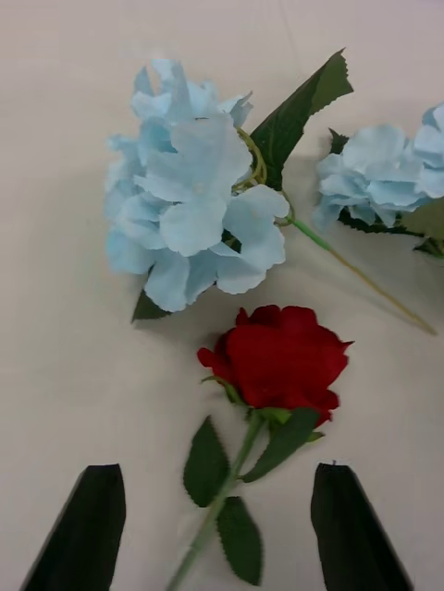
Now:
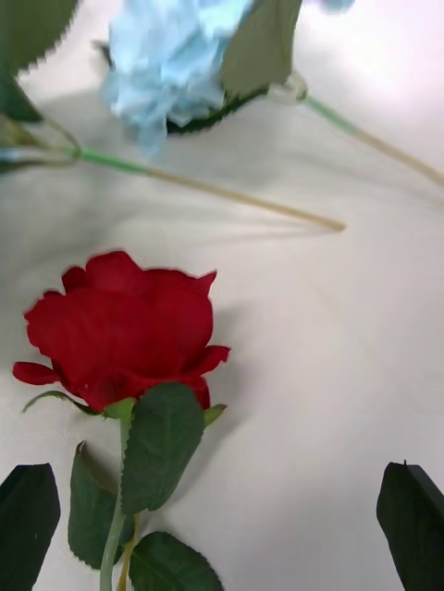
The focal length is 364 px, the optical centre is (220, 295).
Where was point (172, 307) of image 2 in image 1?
[331, 361]
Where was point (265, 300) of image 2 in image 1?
[361, 367]
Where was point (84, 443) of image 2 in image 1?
[211, 416]
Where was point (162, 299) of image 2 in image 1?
[327, 353]
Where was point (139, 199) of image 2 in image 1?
[301, 257]
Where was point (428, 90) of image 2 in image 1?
out of view
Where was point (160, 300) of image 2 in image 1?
[326, 354]
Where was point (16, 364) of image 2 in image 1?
[205, 349]
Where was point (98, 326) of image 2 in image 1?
[284, 354]
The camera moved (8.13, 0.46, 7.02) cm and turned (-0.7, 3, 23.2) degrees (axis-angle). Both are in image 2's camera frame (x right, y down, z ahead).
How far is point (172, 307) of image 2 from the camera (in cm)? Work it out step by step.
Same point in image 1: (331, 361)
Lens distortion: small
Corrected for the turn = (331, 361) rotated by (0.7, -3, -23.2) degrees = (327, 311)
Shift in x = 327 - 172 = 155 px
Pixels from centre = 327 - 220 = 107 px
Depth = (focal length × move right - pixels from centre × move ahead) / shift = (364 × 8.13 - 107 × 7.02) / 155 = (2959.32 - 751.14) / 155 = 2208.18 / 155 = 14.2 cm
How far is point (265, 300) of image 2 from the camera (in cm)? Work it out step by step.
Same point in image 1: (361, 367)
Lens distortion: small
Corrected for the turn = (361, 367) rotated by (0.7, -3, -23.2) degrees = (355, 305)
Shift in x = 355 - 265 = 90 px
Pixels from centre = 355 - 220 = 135 px
Depth = (focal length × move right - pixels from centre × move ahead) / shift = (364 × 8.13 - 135 × 7.02) / 90 = (2959.32 - 947.7) / 90 = 2011.62 / 90 = 22.4 cm
